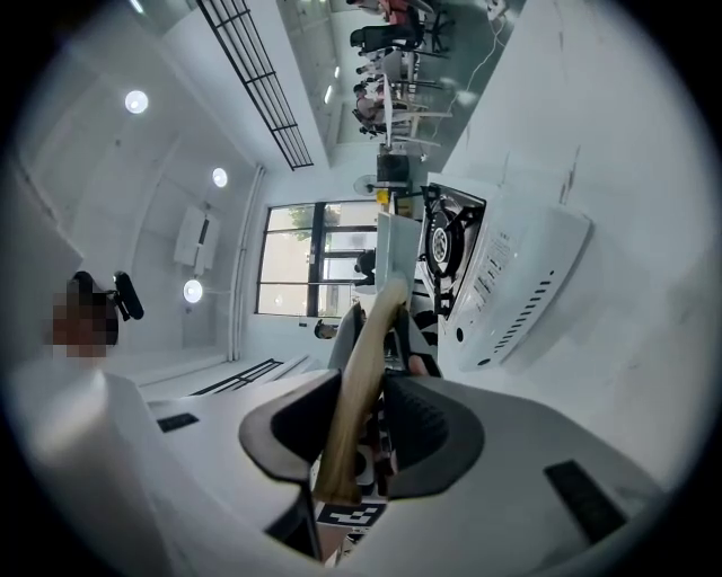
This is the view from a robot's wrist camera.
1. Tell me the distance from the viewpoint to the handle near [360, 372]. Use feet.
0.3 ft from the camera.
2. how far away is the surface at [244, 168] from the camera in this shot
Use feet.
Depth: 12.7 ft.
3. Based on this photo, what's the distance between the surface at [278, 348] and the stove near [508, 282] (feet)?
16.0 ft
